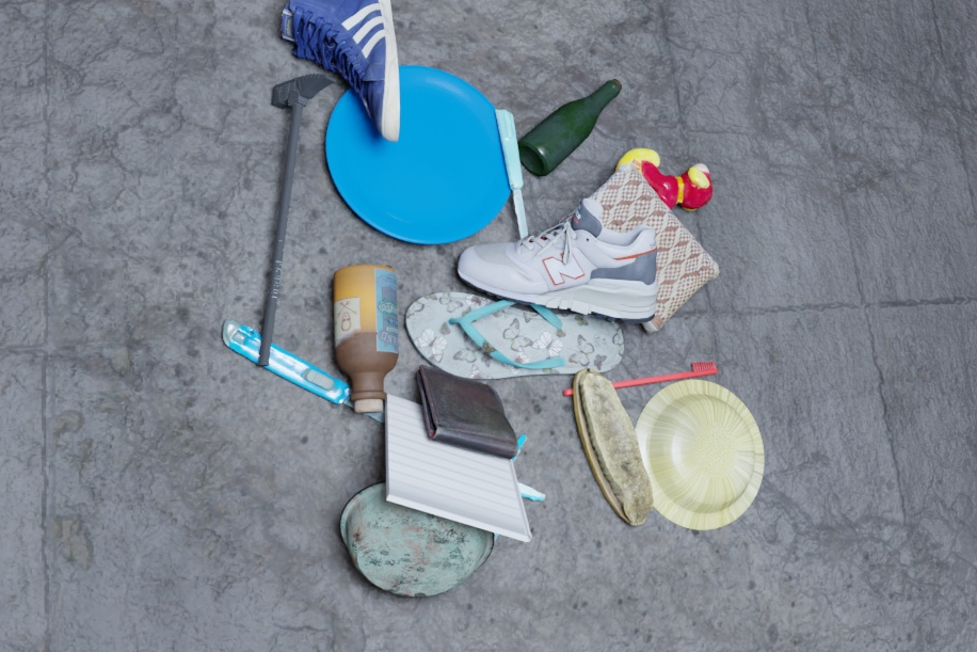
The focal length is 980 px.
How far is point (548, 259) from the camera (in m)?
1.09
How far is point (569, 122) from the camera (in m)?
1.22
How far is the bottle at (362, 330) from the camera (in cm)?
106.0
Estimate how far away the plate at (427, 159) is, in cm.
116.3
